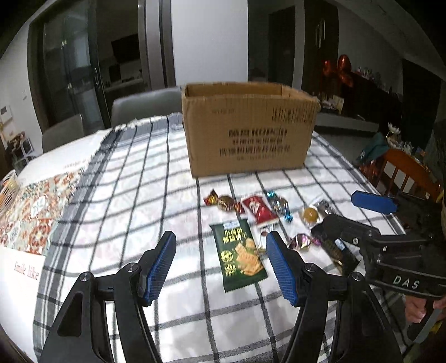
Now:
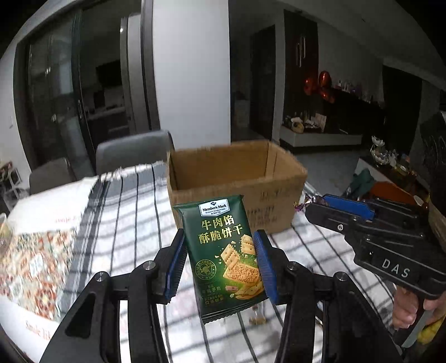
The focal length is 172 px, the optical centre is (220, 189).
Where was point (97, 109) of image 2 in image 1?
[112, 83]
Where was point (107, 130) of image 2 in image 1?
hidden
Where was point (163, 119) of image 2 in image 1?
[180, 85]
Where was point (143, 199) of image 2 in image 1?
[155, 139]
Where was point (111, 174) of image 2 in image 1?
[125, 125]
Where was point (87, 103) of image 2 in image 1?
[103, 76]
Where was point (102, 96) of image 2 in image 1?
[118, 69]
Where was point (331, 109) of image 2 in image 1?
[349, 94]
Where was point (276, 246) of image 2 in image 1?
[289, 180]
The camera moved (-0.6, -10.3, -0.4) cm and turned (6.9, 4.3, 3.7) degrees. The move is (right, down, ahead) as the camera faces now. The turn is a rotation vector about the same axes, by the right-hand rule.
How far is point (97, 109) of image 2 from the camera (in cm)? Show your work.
In image 1: (112, 83)
Lens distortion: too large to triangulate
Depth by eye ≈ 259.9 cm
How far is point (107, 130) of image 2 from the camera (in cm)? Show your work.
In image 1: hidden, so can't triangulate
Depth by eye ≈ 264.9 cm
